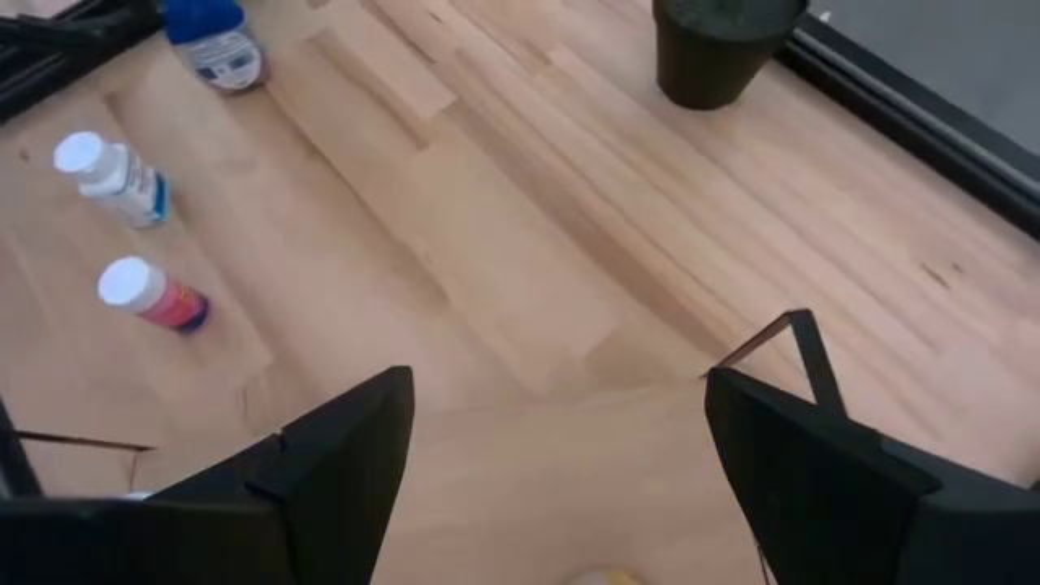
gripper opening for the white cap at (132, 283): 4 centimetres
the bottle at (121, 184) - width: 5 centimetres
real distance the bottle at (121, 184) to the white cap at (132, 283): 12 centimetres
